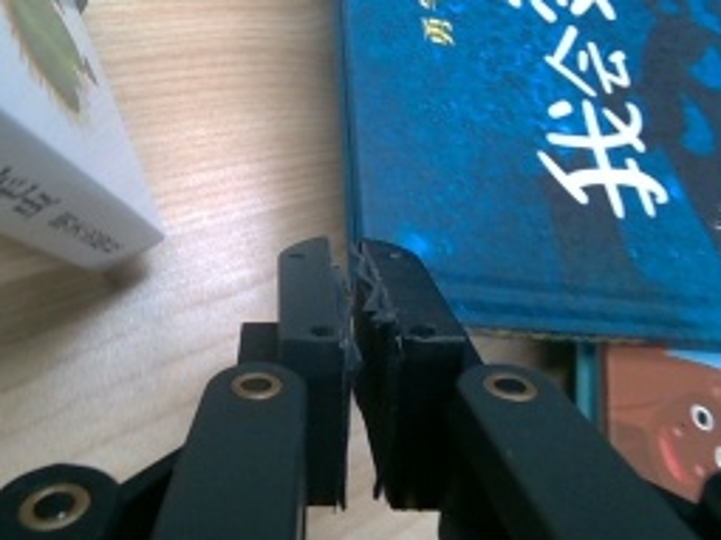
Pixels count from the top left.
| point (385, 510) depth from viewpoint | 12.8 centimeters |
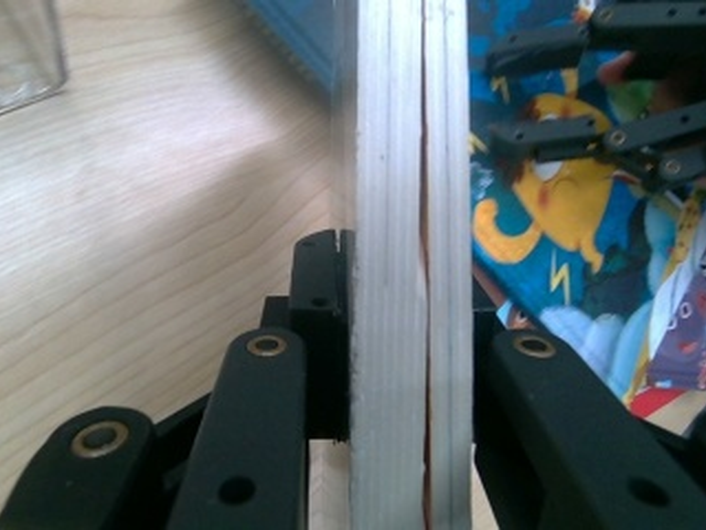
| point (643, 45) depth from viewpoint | 21.5 centimeters |
